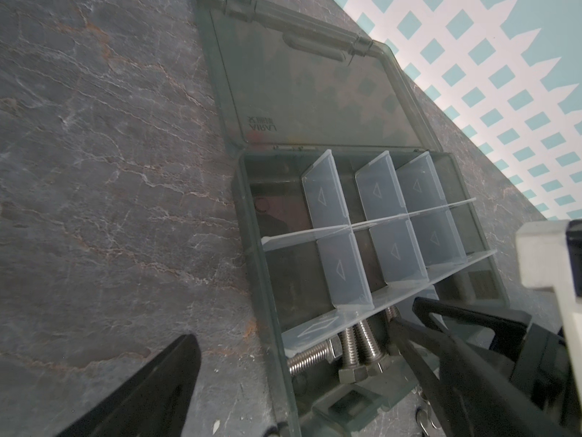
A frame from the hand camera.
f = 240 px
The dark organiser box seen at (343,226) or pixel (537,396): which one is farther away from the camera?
The dark organiser box seen at (343,226)
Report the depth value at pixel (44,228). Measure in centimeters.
16.7 centimeters
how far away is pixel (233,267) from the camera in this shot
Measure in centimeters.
20.6 centimeters
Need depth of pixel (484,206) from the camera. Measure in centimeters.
40.8 centimeters
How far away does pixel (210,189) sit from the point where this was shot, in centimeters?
21.5 centimeters
